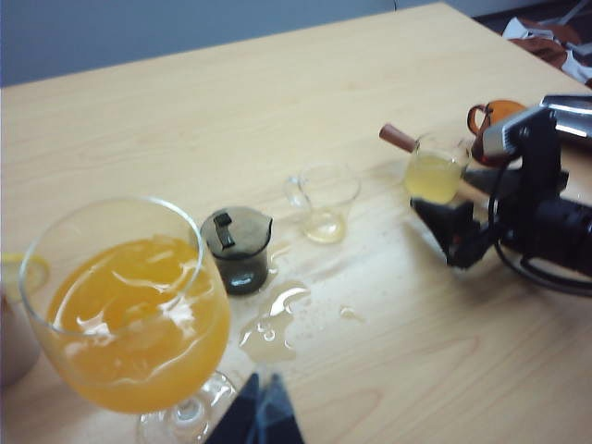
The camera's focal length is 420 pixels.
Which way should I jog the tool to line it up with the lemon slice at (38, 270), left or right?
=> To reach the lemon slice at (38, 270), the hand has to go left.
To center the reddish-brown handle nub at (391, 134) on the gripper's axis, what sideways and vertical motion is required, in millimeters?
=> The alignment correction needed for the reddish-brown handle nub at (391, 134) in the end effector's frame is 105 mm right and 64 mm down.
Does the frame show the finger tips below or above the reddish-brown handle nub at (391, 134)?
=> In the frame, the finger tips are below the reddish-brown handle nub at (391, 134).
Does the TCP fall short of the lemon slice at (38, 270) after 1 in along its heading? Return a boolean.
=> true
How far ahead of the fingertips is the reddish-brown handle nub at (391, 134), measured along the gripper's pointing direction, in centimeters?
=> Moving straight along its axis, the tool tip reaches the level of the reddish-brown handle nub at (391, 134) after 40.5 cm.
